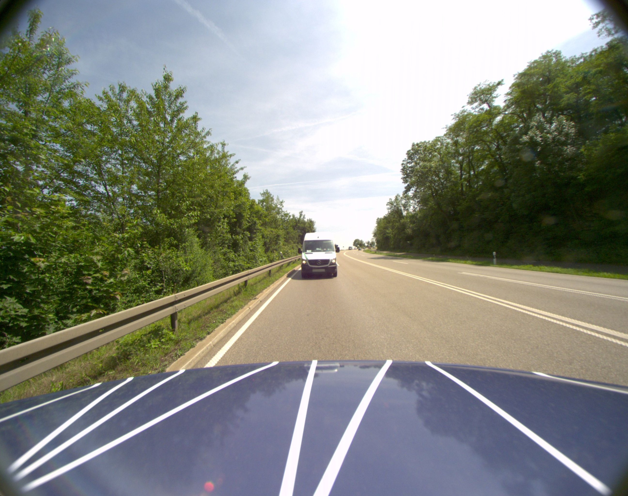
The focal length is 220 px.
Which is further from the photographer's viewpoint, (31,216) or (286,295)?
(286,295)

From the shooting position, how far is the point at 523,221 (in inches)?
851

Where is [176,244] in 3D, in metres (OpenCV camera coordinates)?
(-4.81, -0.20, 7.66)

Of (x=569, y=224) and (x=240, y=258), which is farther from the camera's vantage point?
(x=569, y=224)

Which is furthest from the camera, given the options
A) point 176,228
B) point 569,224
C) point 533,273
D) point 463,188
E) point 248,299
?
point 463,188

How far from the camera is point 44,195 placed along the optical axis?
4989 mm

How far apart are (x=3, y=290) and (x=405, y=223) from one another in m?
59.1

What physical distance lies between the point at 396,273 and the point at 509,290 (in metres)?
6.39

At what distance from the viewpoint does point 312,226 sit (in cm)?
5102

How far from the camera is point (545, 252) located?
20312 millimetres

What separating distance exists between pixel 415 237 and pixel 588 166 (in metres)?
33.6

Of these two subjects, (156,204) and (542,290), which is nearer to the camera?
(542,290)

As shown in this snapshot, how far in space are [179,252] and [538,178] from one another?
2586 cm

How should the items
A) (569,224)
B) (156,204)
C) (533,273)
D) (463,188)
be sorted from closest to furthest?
1. (156,204)
2. (533,273)
3. (569,224)
4. (463,188)

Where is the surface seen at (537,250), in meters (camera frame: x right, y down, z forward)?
(20.89, -0.02, 20.75)

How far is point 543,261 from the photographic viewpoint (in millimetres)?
18758

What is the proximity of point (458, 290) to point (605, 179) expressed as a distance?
1466 cm

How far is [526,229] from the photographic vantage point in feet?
71.4

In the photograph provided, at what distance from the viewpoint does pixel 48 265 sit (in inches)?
134

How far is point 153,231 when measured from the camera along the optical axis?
24.5 ft

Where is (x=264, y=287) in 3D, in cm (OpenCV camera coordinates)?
(-208, 153, 912)

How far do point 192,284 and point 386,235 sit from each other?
77.2m

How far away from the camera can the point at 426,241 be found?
141ft
